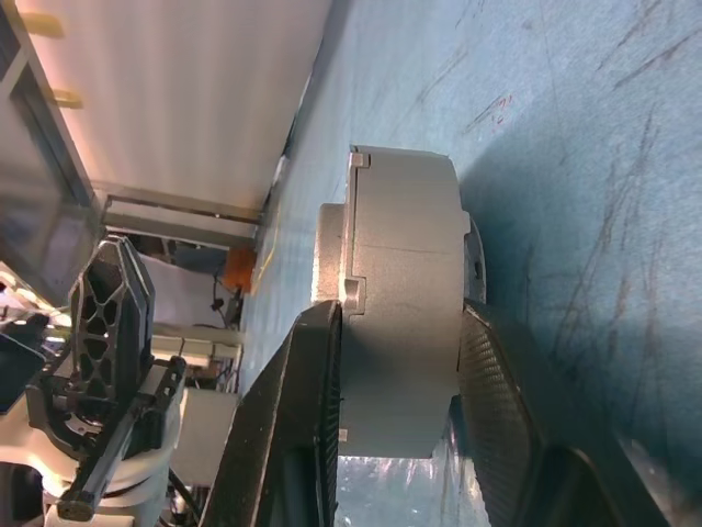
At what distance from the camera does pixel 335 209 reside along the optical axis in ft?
0.37

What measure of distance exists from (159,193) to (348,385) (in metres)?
1.03

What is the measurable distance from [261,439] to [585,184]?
0.297ft

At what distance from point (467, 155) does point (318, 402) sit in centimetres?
12.3

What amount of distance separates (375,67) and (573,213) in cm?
25.6

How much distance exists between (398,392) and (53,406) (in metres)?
0.15

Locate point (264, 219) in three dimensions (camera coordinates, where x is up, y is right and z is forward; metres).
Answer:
(0.109, -0.197, 1.029)

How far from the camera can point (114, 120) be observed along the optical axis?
0.87 m

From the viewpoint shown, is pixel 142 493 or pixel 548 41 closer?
pixel 548 41

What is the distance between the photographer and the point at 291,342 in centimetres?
7.7

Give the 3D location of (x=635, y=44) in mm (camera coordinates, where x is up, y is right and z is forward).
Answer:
(48, 63, 94)

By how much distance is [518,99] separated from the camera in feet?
0.44

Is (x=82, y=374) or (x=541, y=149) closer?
(x=541, y=149)

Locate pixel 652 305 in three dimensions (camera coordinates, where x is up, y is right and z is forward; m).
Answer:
(-0.008, 0.058, 0.081)

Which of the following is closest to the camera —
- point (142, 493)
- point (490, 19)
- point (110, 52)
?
point (490, 19)

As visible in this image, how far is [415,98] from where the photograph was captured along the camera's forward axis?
22.7 centimetres

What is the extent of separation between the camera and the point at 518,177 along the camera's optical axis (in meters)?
0.13

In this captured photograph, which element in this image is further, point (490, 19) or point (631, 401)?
point (490, 19)

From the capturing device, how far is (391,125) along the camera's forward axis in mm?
262

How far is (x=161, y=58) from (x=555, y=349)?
838 millimetres

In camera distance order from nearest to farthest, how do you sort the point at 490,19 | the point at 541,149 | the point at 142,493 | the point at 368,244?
the point at 368,244 < the point at 541,149 < the point at 490,19 < the point at 142,493

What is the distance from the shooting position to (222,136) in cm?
87.5

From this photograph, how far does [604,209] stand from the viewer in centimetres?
9.5
